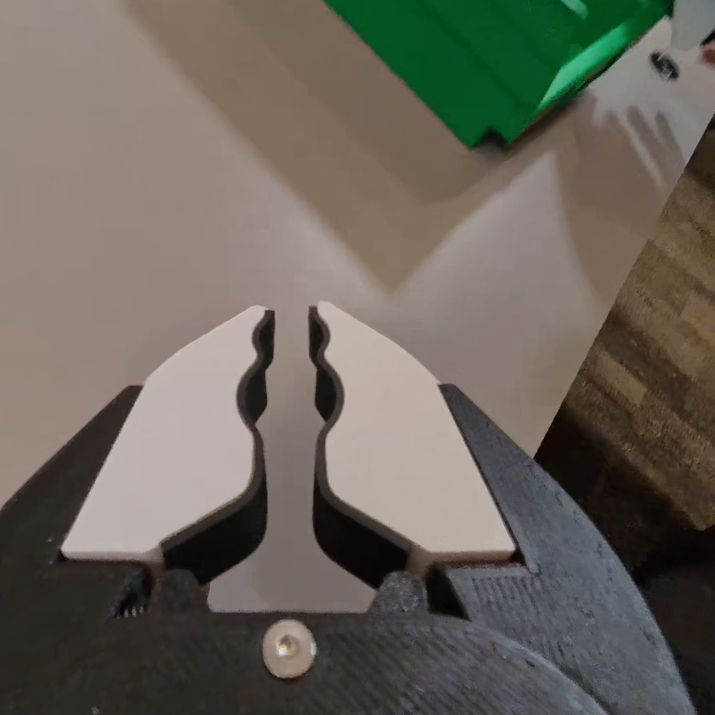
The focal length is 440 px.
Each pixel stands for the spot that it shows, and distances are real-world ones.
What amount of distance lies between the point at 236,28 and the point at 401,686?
358mm

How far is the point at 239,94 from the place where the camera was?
267mm

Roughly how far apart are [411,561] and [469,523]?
0.01 metres

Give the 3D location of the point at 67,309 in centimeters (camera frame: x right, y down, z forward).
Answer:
(-14.0, -2.3, 19.1)

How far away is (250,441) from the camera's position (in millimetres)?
80

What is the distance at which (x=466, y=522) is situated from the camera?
0.07 meters

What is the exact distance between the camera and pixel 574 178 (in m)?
0.36

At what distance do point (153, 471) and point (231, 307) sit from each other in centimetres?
16.2

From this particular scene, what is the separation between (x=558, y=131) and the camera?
0.37 metres

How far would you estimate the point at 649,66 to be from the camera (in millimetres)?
450

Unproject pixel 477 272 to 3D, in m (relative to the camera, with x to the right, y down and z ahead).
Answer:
(0.072, -0.055, 0.295)

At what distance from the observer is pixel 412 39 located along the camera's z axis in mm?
300

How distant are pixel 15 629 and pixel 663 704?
0.08 m

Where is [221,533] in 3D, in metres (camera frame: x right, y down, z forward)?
(-0.022, 0.027, 0.067)

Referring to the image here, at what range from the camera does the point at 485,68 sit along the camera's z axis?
0.28 m

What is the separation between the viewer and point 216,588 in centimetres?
18.4
